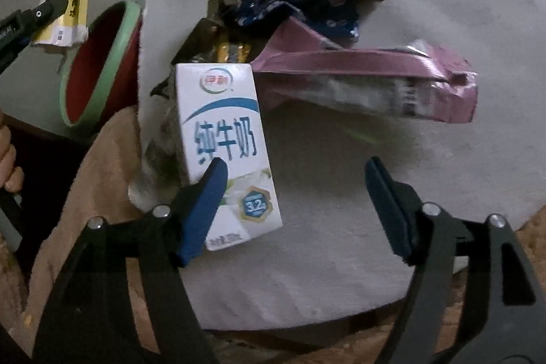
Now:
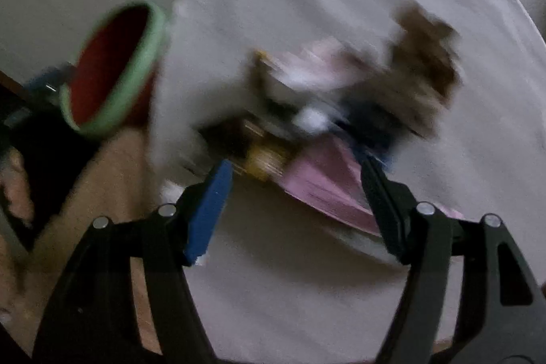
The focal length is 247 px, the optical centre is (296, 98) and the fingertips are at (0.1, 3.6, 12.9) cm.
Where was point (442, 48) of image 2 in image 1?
out of view
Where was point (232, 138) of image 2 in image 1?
[195, 43]
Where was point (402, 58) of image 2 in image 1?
out of view
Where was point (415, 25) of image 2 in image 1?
out of view
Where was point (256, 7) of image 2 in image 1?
out of view
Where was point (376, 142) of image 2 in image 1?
[337, 17]
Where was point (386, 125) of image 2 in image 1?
[343, 2]
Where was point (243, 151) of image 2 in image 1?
[206, 48]
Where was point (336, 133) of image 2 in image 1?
[294, 13]
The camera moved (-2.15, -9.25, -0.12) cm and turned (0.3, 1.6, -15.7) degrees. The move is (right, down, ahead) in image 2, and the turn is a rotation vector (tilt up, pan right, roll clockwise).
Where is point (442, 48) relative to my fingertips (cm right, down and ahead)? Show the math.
Same point in image 1: out of view, so can't triangulate
Estimated depth ≈ 15.0 cm
Right of the camera ≈ 10.3 cm
Down from the camera ≈ -3.5 cm
From the fingertips = (right, down, depth) − fingertips = (10.3, -3.5, 15.0) − (0.1, 3.6, 12.9) = (10.2, -7.1, 2.1) cm
Would closing now pinch that exact spot? no
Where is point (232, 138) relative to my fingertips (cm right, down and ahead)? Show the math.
Same point in image 1: (195, 43)
Lens distortion: small
Corrected for the turn = (195, 43) rotated by (-0.3, -1.6, 15.7) degrees = (206, 17)
Shift in y = 17 − 138 = -121 px
Pixels from centre = 17 − 98 = -81 px
Depth = (focal length × move down − pixels from centre × move ahead) / shift = (247 × (-9.25) − (-81) × (-0.12)) / (-121) = (-2284.75 − 9.72) / (-121) = -2294.47 / (-121) = 19.0 cm
Right of the camera ≈ -5.1 cm
Down from the camera ≈ 3.2 cm
From the fingertips = (right, down, depth) − fingertips = (-5.1, 3.2, 19.0) − (0.1, 3.6, 12.9) = (-5.2, -0.4, 6.1) cm
Would closing now pinch that exact spot? no
